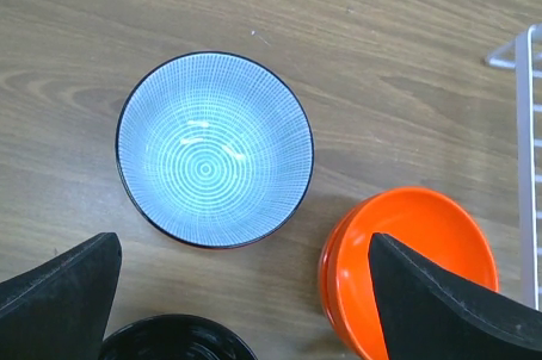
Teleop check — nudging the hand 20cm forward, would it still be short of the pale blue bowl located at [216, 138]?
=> no
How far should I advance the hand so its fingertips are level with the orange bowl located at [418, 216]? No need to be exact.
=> approx. 9cm
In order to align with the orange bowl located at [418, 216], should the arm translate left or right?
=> right
